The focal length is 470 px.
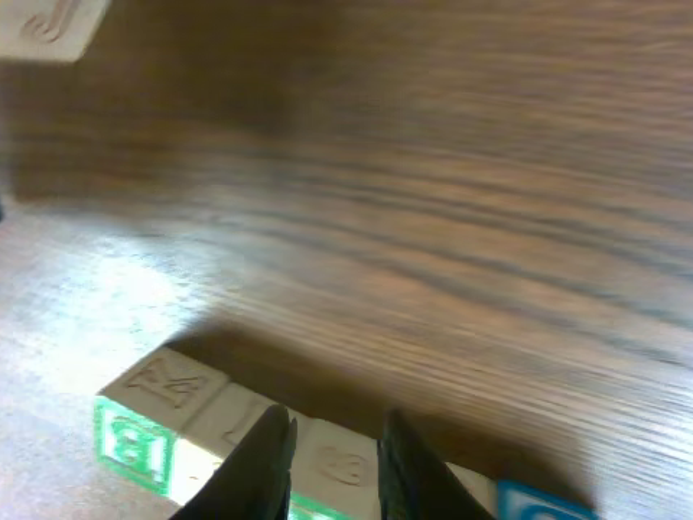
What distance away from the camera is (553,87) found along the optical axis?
10.2 cm

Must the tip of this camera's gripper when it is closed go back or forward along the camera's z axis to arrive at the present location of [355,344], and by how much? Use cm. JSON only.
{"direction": "forward", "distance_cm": 4.4}

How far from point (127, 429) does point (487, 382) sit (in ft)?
0.347

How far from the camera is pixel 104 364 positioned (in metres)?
0.177

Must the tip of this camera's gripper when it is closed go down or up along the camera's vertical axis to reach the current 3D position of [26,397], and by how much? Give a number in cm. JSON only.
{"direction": "down", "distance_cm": 2.7}

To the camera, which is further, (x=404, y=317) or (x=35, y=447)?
(x=35, y=447)

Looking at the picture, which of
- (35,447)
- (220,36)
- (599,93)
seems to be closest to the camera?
(599,93)

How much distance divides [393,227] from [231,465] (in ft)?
0.243

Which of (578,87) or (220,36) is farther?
(220,36)

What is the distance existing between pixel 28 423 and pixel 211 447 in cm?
13.2

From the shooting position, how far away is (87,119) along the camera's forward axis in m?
0.142

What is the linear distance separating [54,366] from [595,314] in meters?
0.197

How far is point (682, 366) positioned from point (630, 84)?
67mm

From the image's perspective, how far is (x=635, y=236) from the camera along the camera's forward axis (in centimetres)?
10.7

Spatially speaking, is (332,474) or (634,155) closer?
(634,155)

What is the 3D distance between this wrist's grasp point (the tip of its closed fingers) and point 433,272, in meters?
0.050

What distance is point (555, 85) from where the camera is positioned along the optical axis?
10.2 cm

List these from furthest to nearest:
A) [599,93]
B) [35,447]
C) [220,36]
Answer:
[35,447] → [220,36] → [599,93]

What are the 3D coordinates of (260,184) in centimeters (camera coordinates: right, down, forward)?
(-2.4, -2.1, 13.1)

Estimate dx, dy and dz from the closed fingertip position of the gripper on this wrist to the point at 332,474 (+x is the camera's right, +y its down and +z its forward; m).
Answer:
(-0.001, 0.026, 0.038)

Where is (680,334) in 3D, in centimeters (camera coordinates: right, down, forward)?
(7.8, 1.7, 11.1)

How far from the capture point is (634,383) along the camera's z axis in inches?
4.64

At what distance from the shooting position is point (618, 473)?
0.418 ft

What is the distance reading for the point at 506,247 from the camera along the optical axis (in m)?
0.117

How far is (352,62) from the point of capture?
11.3 cm

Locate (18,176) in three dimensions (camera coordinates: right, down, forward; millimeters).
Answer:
(-115, -29, 159)

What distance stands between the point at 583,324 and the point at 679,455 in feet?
0.141
